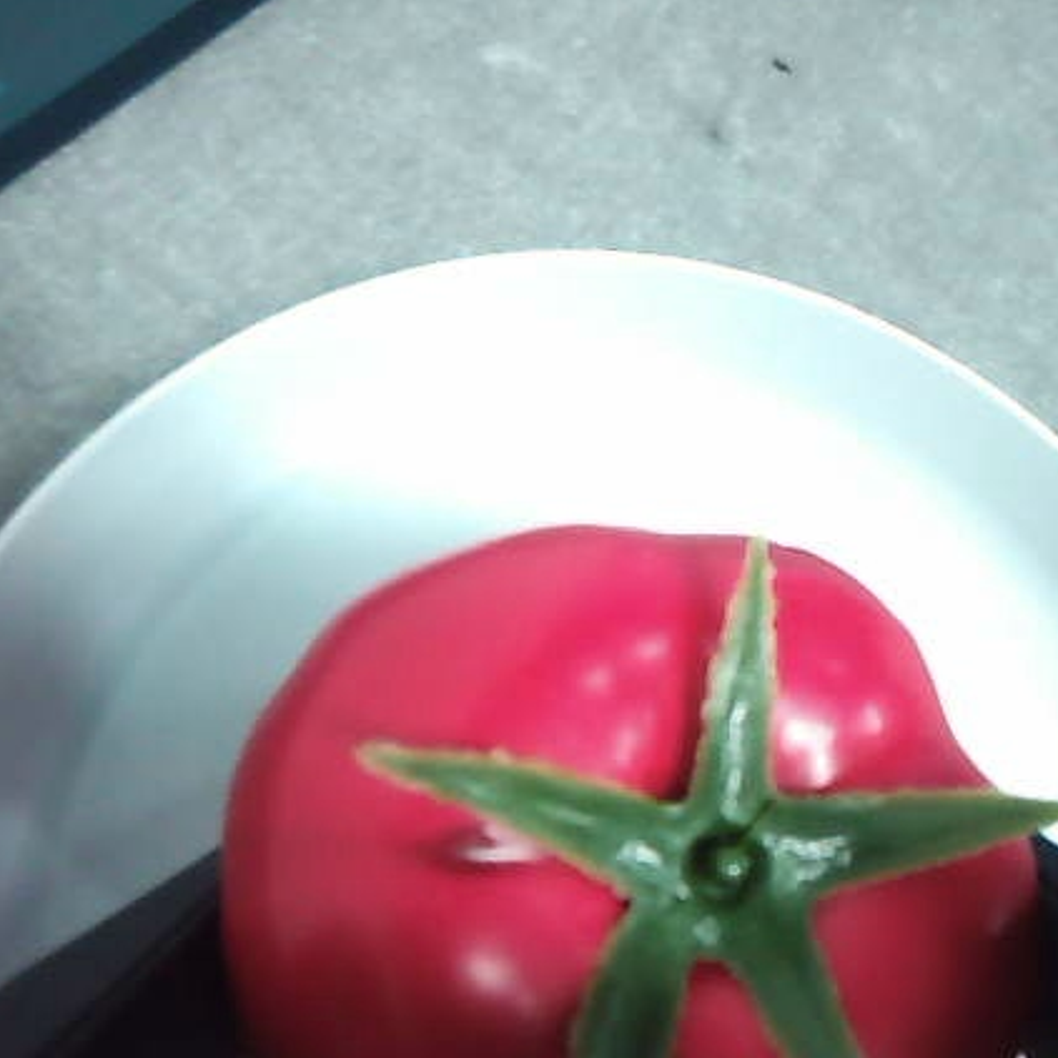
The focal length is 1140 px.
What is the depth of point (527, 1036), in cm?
9.4
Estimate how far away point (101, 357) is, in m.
0.18
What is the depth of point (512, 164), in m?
0.21
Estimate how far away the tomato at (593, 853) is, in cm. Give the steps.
Physical size ~ 7.4 cm
Endpoints: (226, 853), (1029, 853)
Size in the image = 1029 - 226 = 803 px
Distance = focal length * physical size / size in the image = 1140 * 7.4 / 803 = 10.5 cm
